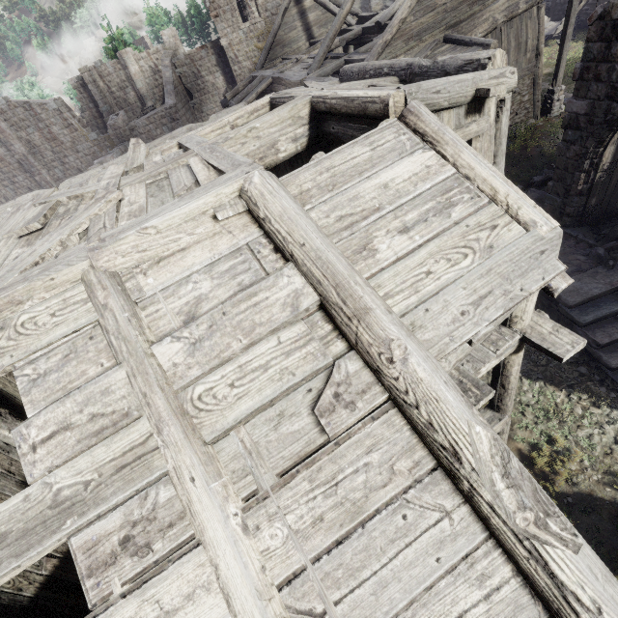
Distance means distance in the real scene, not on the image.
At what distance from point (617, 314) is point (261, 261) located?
10639mm

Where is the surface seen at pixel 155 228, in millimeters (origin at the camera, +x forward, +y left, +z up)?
(3561, 1764, 929)

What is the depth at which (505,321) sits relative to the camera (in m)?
4.74

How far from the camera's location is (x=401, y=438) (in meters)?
2.82

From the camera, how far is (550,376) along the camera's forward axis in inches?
355

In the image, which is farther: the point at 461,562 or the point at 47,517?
the point at 47,517

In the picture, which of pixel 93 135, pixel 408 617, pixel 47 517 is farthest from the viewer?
pixel 93 135

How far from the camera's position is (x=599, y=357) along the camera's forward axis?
8.55m

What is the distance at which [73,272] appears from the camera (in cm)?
341

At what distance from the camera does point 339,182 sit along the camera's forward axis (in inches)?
155

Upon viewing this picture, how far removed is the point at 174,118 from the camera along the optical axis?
87.7 feet

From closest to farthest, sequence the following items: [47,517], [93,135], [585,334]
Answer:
[47,517] < [585,334] < [93,135]

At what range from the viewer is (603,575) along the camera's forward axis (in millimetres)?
2201

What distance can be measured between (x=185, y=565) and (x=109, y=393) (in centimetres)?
166

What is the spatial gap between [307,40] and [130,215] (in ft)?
82.9

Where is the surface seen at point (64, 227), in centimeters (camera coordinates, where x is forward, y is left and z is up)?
(416, 329, 110)

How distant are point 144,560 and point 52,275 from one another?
2.93m

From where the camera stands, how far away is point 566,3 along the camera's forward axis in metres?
22.3

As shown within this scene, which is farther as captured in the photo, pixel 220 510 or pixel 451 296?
pixel 451 296

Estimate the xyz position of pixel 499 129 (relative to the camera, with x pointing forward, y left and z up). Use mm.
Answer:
(5523, -3409, 3202)

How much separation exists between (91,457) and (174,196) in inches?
133

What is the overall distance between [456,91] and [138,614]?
23.3 feet

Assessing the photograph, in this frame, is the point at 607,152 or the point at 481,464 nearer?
the point at 481,464
